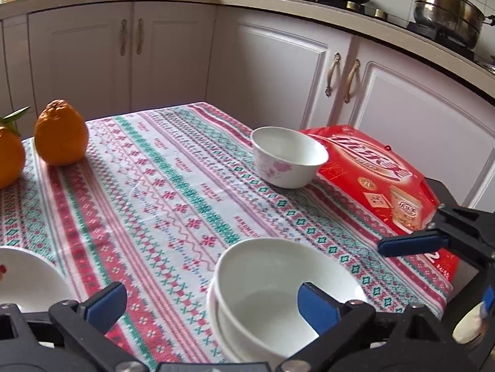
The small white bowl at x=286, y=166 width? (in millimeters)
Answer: approximately 87 mm
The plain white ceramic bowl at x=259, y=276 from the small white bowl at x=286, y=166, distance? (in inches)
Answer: approximately 7.2 in
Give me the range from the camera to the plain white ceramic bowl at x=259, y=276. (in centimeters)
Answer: approximately 19.8 cm
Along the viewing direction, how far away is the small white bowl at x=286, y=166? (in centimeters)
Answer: approximately 33.5 cm
